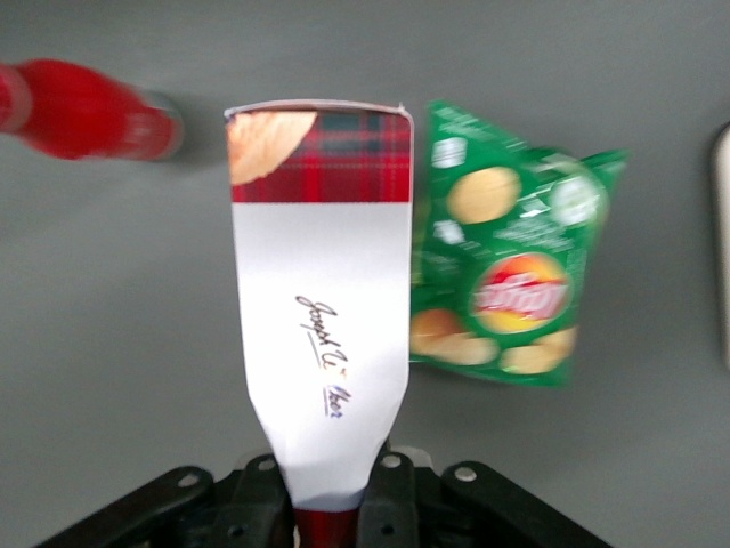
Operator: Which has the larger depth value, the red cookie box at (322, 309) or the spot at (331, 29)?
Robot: The spot at (331, 29)
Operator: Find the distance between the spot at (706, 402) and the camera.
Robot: 41.9 cm
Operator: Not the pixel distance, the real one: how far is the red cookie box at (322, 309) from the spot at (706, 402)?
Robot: 47.4 cm
